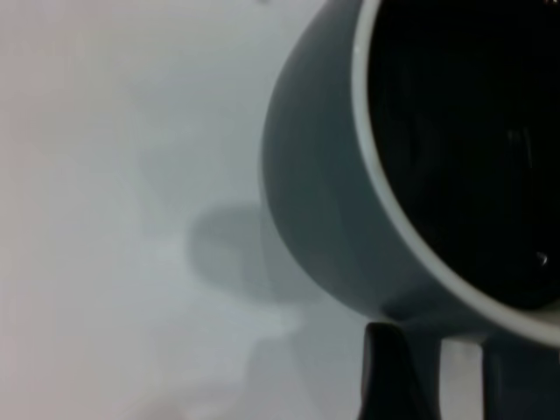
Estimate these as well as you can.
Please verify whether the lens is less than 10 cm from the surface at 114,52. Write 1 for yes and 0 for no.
0
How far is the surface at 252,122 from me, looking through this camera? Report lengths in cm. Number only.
18.0
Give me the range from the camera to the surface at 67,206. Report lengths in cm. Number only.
16.9
